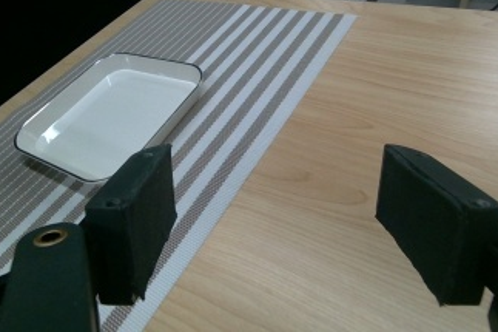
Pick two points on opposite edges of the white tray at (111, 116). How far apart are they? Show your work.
Actual size ≈ 15.2 cm
Edge pixels: (54, 165), (174, 62)
Apparent size = sqrt((174 - 54)^2 + (165 - 62)^2) = 158 px
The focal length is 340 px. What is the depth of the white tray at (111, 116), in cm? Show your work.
Distance from the camera = focal length * actual size / apparent size = 340 * 15.2 / 158 = 32.7 cm
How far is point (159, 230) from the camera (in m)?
0.09
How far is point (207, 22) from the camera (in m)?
0.42
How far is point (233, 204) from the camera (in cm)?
24.0
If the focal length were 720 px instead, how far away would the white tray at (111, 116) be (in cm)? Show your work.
Distance from the camera = focal length * actual size / apparent size = 720 * 15.2 / 158 = 69.3 cm
